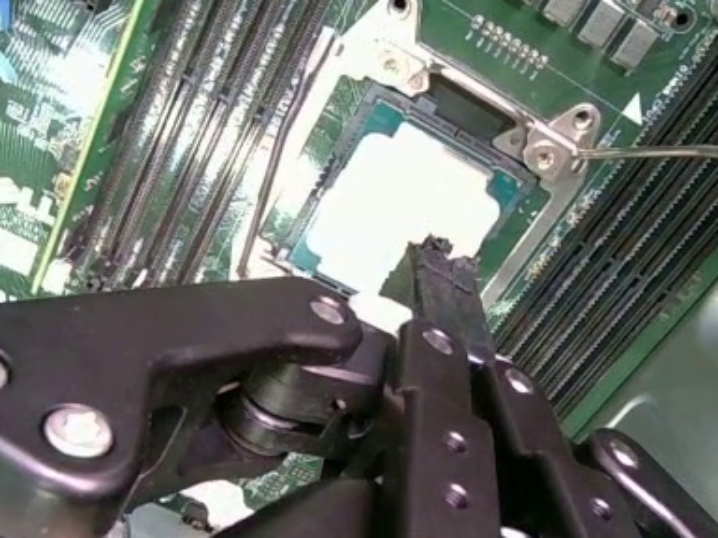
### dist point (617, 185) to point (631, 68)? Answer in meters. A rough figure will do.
0.03 m

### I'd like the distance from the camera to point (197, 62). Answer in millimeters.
193 mm

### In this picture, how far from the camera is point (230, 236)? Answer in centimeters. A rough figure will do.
22 cm

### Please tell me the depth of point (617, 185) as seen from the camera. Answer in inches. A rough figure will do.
8 in

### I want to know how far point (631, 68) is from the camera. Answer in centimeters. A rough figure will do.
19 cm

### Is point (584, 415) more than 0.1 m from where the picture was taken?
yes

